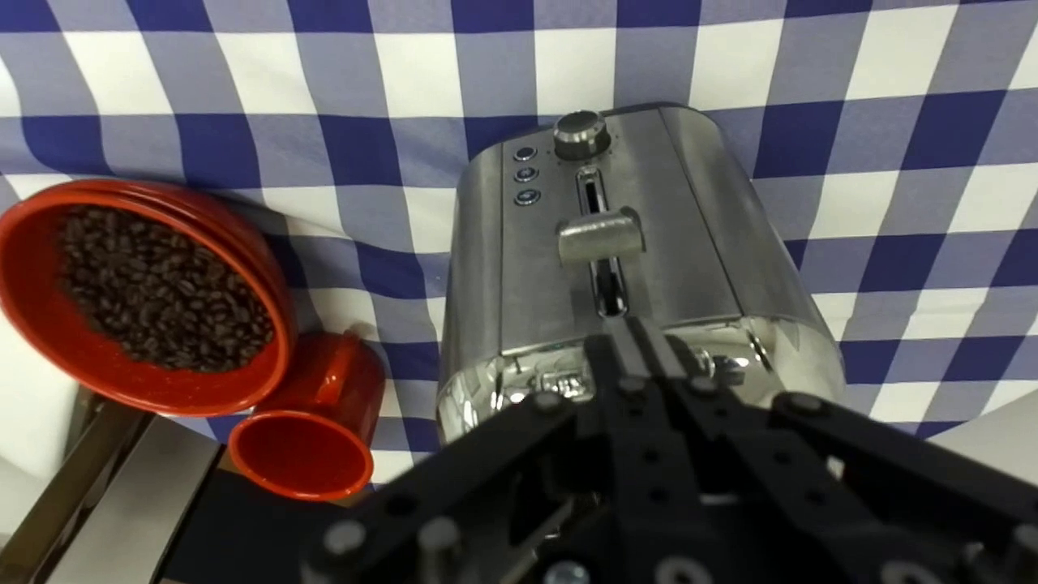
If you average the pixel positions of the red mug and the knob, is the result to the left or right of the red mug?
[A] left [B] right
[B]
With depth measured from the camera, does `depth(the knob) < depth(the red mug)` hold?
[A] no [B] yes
[B]
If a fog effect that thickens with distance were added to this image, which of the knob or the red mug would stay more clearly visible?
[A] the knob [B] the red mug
[A]
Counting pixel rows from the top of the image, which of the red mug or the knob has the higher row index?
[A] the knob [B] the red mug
[B]
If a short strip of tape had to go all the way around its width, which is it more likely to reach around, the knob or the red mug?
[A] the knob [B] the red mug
[A]
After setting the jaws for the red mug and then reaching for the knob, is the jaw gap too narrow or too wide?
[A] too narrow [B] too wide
[B]
